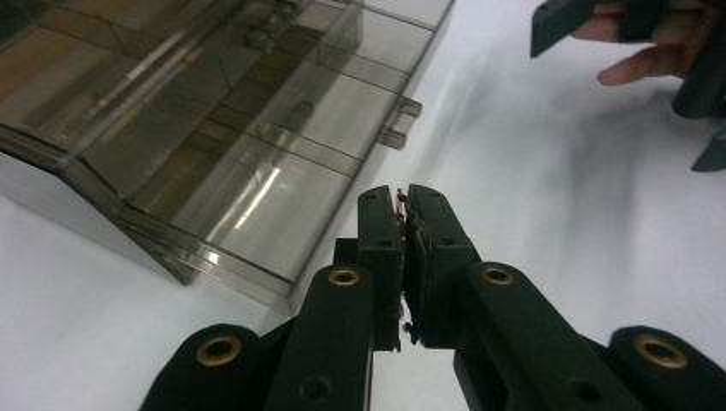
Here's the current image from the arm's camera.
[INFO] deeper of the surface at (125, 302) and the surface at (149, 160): surface at (125, 302)
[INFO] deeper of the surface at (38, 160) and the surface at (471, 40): surface at (471, 40)
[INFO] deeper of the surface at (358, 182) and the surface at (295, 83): surface at (295, 83)
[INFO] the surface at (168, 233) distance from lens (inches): 6.1
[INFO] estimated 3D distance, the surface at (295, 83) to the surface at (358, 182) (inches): 3.5
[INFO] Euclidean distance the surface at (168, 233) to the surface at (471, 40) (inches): 11.2
